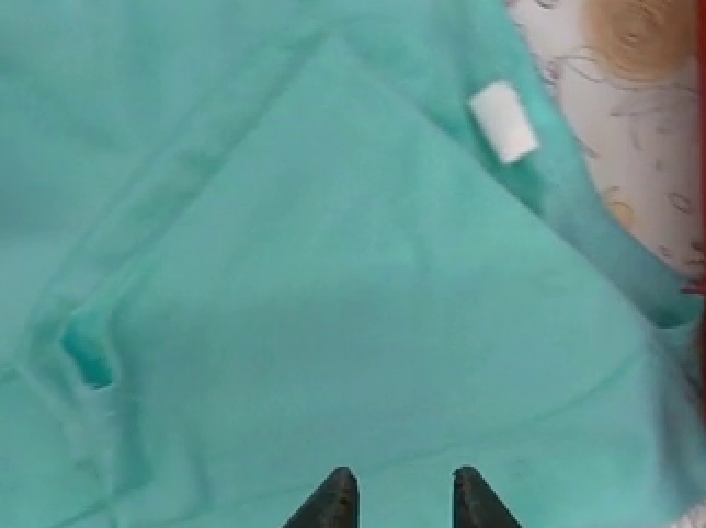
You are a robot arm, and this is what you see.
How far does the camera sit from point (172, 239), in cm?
About 29.4 cm.
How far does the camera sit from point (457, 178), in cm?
About 28.2 cm.
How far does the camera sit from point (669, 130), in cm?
About 29.7 cm.
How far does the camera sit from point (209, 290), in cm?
About 29.4 cm.
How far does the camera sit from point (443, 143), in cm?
About 28.5 cm.
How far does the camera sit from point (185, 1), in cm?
About 29.9 cm.
